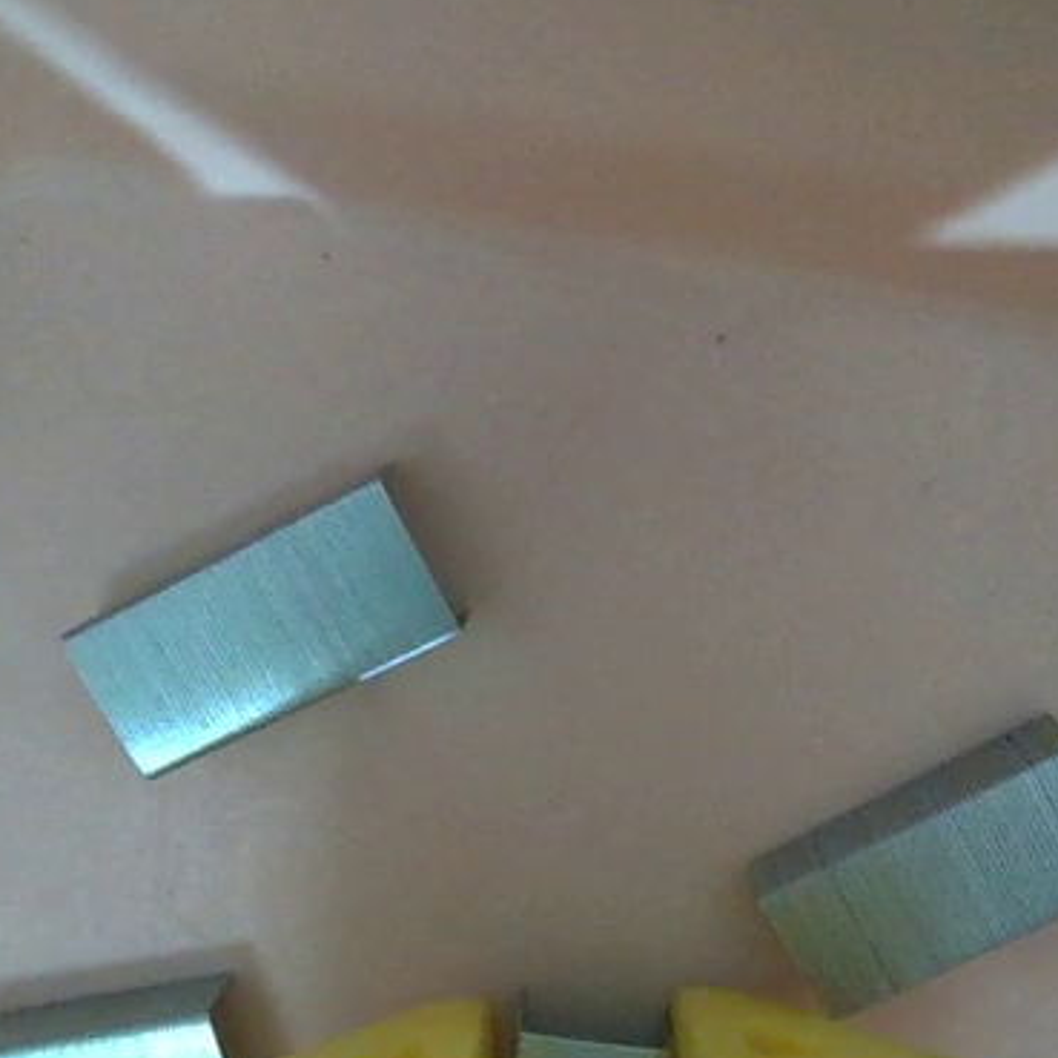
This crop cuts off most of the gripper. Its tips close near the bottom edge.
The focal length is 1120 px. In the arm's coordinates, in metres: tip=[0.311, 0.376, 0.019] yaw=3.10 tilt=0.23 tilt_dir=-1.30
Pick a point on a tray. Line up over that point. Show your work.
Tray: at (744, 448)
Spot straight below the gripper: (587, 1044)
Error right in the image ~ 0.012 m
Error up in the image ~ 0.049 m
Image right, in the arm's axes = (cos(yaw), sin(yaw)) = (cos(3.10), sin(3.10)) = (-0.999, 0.042)
Image up, in the arm's axes = (-sin(yaw), cos(yaw)) = (-0.042, -0.999)
Move = error right * image right + error up * image up = 0.012 * (-0.999, 0.042) + 0.049 * (-0.042, -0.999) = (-0.014, -0.048) m
Goal = tip + move = (0.311, 0.376) + (-0.014, -0.048) = (0.297, 0.328) m
Length of the move = sqrt((-0.014)**2 + (-0.048)**2) = 0.050 m
Lined up to begin with (within 0.02 m)? 0.050 >= 0.02, so no
